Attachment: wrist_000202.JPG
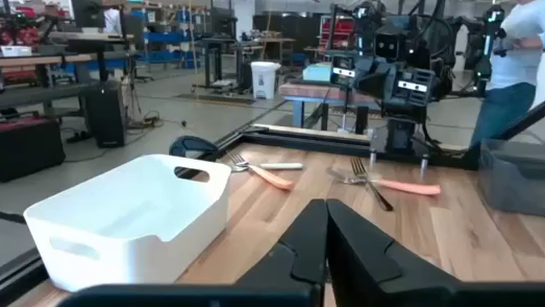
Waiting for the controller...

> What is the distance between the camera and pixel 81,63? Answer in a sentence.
Seen from the camera, pixel 81,63 lies at a depth of 12.0 feet.
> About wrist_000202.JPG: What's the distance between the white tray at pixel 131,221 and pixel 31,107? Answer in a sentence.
Measured in 3D, the distance from the white tray at pixel 131,221 to pixel 31,107 is 13.0 feet.
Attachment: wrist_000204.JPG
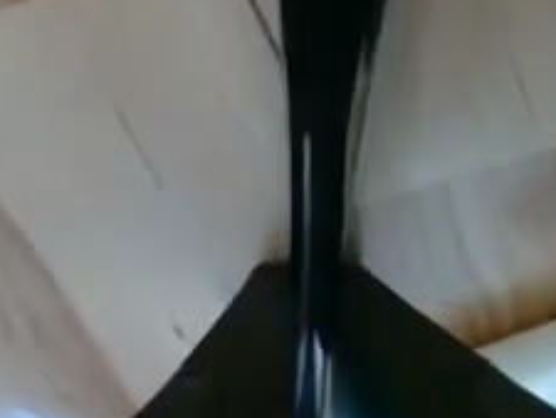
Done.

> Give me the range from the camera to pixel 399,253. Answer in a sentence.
From where the picture was taken, pixel 399,253 is about 0.3 feet away.
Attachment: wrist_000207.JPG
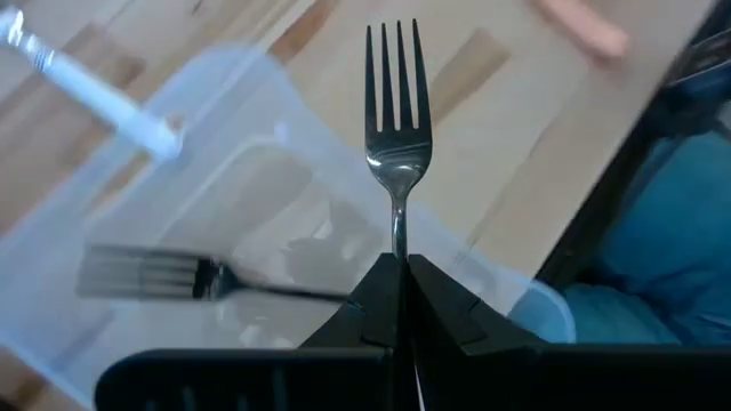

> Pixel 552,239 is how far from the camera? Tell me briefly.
The camera sees pixel 552,239 at a depth of 0.8 feet.
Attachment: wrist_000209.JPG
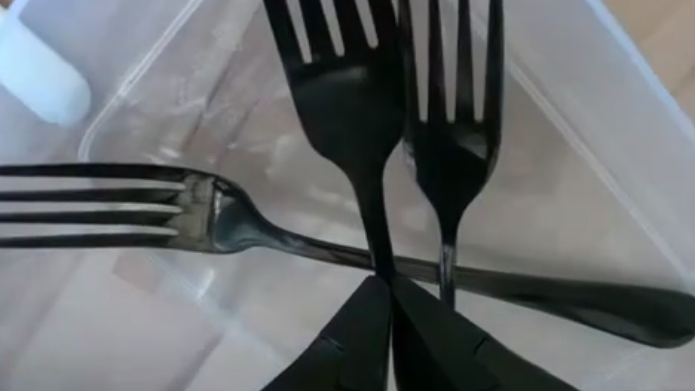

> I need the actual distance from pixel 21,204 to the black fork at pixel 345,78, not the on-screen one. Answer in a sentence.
The 3D distance between pixel 21,204 and the black fork at pixel 345,78 comes to 0.4 feet.
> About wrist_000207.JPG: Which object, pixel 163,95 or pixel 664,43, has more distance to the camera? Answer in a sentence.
As for pixel 163,95 and pixel 664,43, the farther away is pixel 664,43.
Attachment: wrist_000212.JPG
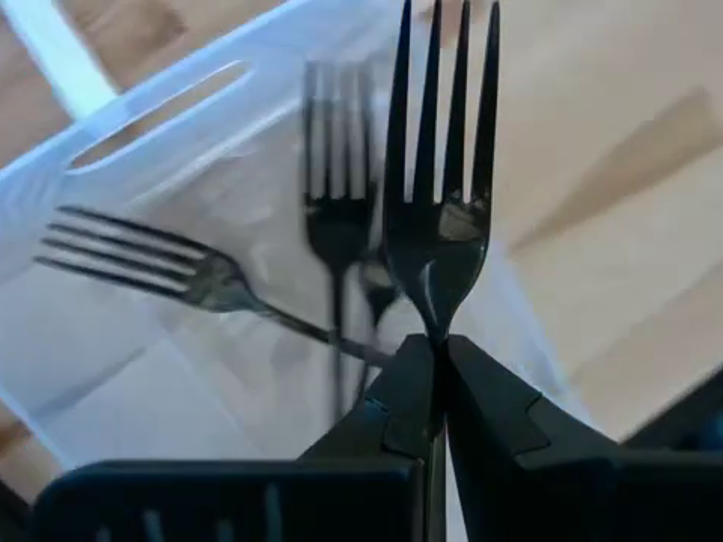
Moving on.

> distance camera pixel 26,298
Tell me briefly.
From the lens, pixel 26,298 is about 0.6 feet away.
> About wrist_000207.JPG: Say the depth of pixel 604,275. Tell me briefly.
In camera coordinates, pixel 604,275 has a depth of 0.8 feet.
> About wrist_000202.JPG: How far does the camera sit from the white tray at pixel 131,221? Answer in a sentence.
The white tray at pixel 131,221 has a depth from the camera of 1.5 feet.
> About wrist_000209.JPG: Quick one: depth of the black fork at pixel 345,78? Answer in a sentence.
The range from the camera to the black fork at pixel 345,78 is 0.3 feet.
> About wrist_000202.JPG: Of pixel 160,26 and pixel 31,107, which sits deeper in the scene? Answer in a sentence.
Comparing pixel 160,26 with pixel 31,107, the object at greater depth is pixel 160,26.
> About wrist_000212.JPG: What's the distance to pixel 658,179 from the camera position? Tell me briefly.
The z-distance from the camera to pixel 658,179 is 0.7 feet.
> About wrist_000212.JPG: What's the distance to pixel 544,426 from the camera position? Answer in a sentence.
As far as I can tell, pixel 544,426 is 0.2 feet from the camera.
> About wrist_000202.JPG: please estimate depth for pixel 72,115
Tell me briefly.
The camera is separated from pixel 72,115 by 12.1 feet.
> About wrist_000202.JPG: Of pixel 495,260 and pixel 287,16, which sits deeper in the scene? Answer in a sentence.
Comparing pixel 287,16 and pixel 495,260, the more distant object is pixel 287,16.
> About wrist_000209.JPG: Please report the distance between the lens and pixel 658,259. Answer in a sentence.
Relative to the camera, pixel 658,259 sits at a depth of 0.5 feet.
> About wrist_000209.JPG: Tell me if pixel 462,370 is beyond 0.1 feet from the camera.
Yep.
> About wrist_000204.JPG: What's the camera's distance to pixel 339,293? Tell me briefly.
From the lens, pixel 339,293 is about 0.3 feet away.
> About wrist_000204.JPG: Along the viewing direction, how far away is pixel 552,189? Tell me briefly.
The distance from the camera to pixel 552,189 is 0.3 feet.
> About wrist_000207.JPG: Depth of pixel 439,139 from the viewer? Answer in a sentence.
From where the picture was taken, pixel 439,139 is about 0.8 feet away.
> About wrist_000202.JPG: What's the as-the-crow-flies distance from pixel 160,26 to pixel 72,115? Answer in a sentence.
Pixel 72,115 lies at a distance from pixel 160,26 of about 6.0 feet.
